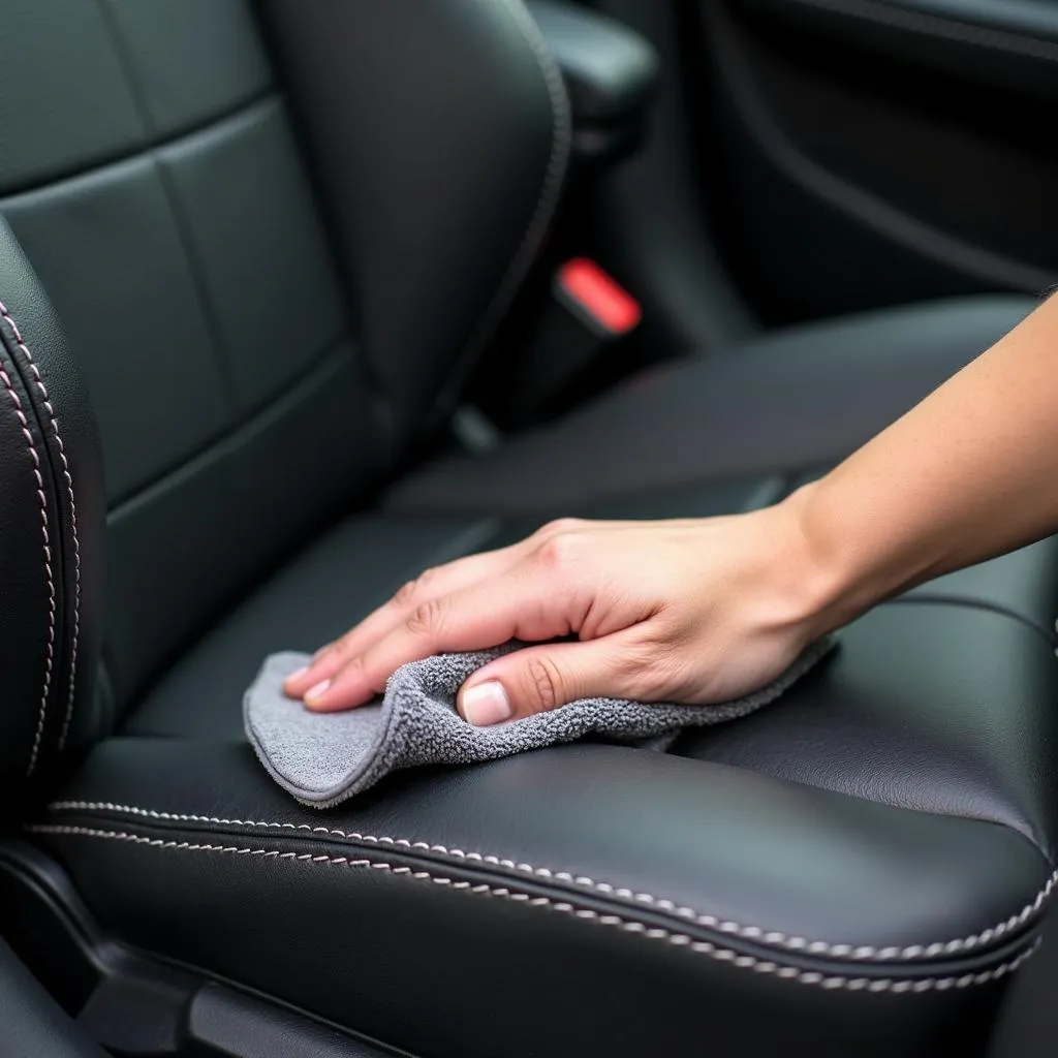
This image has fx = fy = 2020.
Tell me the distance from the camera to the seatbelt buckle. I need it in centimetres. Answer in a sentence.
The seatbelt buckle appears at a camera distance of 96.6 cm.
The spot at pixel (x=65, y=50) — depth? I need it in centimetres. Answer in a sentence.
The spot at pixel (x=65, y=50) is at a depth of 63.9 cm.
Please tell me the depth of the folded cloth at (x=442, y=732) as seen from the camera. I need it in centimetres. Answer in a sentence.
From the lens, the folded cloth at (x=442, y=732) is about 54.3 cm away.
